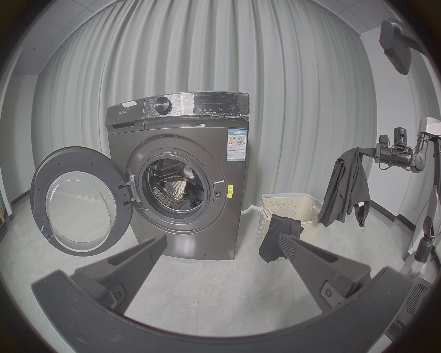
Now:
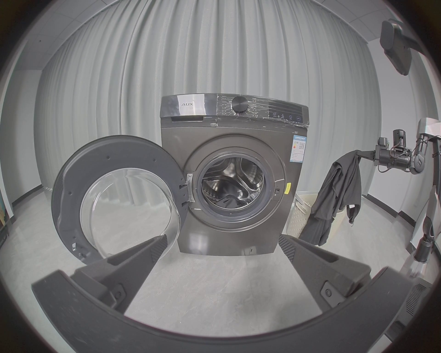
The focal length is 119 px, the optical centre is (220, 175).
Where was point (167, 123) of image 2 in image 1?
[110, 131]
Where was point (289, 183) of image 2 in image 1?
[230, 186]
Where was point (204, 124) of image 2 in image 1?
[135, 128]
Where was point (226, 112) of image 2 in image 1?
[151, 115]
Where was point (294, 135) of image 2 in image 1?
[228, 129]
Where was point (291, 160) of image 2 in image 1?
[229, 158]
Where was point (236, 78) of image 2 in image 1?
[200, 77]
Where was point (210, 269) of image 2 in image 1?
[165, 269]
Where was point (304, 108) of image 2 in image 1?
[242, 96]
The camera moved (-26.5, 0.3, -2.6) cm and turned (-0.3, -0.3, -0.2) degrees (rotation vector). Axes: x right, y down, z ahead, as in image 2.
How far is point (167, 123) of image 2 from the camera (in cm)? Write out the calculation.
In image 1: (110, 131)
Lens distortion: too large to triangulate
Depth: about 41.1 cm
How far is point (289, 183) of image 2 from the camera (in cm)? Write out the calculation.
In image 1: (230, 186)
Lens distortion: too large to triangulate
Depth: about 48.7 cm
